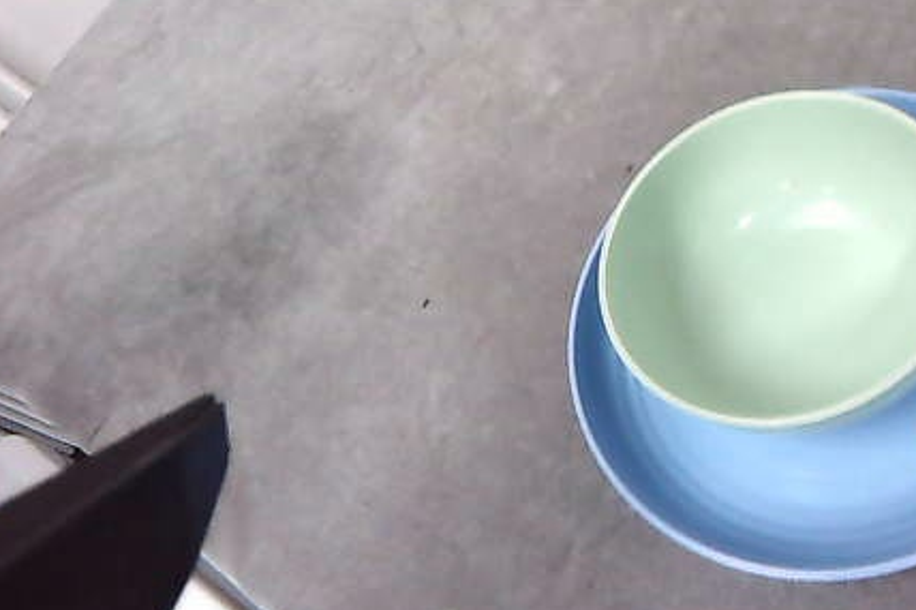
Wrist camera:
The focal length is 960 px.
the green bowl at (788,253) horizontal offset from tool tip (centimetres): right: 8.6
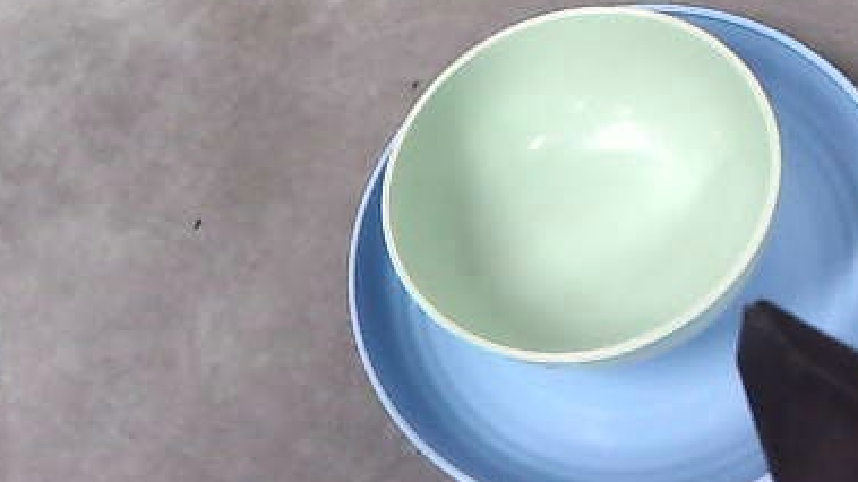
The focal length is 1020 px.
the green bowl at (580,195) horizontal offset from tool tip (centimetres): right: 8.4
